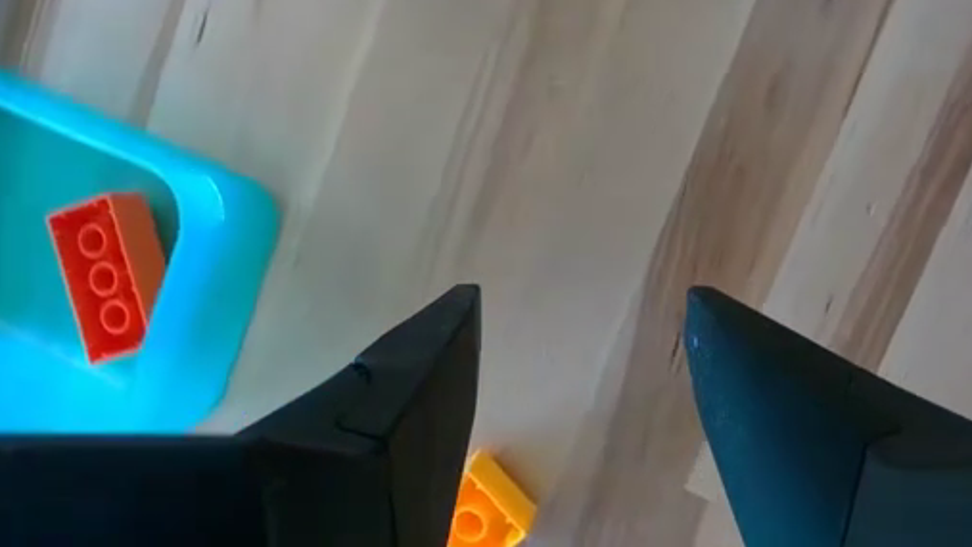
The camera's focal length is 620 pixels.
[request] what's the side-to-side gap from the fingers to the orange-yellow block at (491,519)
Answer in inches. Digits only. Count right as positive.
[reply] -1
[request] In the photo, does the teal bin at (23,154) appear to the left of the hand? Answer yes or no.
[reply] yes
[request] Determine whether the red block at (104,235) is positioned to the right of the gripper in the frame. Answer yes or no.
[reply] no
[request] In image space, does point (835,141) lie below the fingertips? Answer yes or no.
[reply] no
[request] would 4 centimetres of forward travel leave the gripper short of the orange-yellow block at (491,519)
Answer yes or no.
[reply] yes
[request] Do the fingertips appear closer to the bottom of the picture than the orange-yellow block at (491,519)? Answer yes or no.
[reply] no
